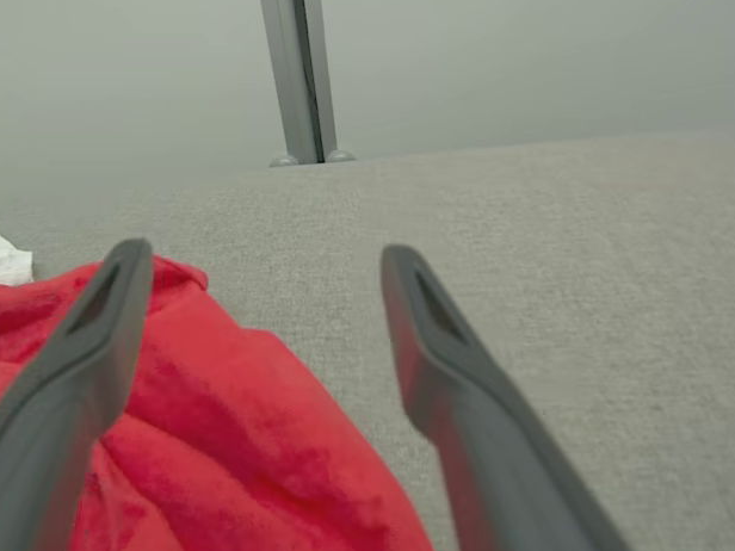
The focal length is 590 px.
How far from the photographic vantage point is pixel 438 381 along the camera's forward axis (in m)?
0.083

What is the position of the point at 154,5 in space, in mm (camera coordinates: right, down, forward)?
(-235, -302, 594)

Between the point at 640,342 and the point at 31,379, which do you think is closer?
the point at 31,379

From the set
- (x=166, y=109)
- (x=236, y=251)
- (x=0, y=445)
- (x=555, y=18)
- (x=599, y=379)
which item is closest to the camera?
(x=0, y=445)

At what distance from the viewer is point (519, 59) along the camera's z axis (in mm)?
635

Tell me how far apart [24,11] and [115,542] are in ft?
2.182

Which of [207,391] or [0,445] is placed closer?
[0,445]

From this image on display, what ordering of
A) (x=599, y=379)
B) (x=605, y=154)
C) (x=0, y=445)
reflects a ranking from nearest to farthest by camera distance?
(x=0, y=445), (x=599, y=379), (x=605, y=154)

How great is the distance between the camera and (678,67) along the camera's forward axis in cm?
63.9

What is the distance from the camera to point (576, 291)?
0.883ft

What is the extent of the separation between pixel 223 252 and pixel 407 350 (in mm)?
239

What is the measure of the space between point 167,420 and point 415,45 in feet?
1.787

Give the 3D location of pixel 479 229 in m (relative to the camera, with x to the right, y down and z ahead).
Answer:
(0.057, -0.025, 0.316)

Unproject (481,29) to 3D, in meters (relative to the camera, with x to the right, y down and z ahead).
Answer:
(0.119, -0.261, 0.615)

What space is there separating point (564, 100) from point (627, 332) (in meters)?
0.480

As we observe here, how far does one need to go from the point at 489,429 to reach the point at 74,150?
29.98 inches

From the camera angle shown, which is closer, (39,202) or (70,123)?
(39,202)

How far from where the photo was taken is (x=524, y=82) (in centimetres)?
64.9

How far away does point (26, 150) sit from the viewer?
700mm

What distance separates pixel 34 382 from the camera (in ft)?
0.228

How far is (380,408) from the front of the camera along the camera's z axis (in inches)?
8.70

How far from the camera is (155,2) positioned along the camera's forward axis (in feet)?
1.944

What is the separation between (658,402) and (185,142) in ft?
2.009
